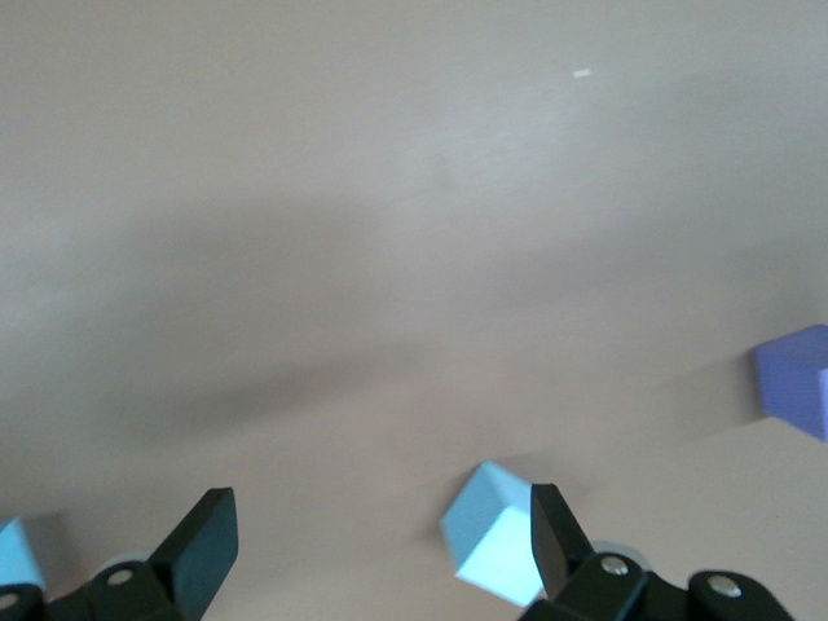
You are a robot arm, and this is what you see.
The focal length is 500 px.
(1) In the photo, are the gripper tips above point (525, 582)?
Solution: Yes.
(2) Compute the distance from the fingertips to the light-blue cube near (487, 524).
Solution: 202 millimetres.
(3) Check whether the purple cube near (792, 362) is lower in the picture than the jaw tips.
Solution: No.
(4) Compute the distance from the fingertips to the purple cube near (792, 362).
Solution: 351 millimetres.
